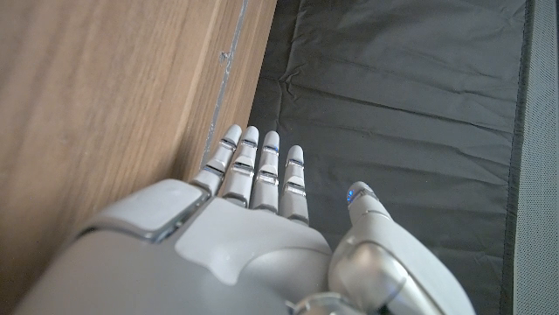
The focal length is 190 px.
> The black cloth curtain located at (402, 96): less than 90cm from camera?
yes
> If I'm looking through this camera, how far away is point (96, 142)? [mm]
99mm
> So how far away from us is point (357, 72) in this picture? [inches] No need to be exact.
24in
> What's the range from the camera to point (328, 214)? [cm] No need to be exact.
57cm
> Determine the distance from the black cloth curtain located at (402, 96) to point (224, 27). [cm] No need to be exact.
59cm
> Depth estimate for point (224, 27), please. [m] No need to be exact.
0.23m
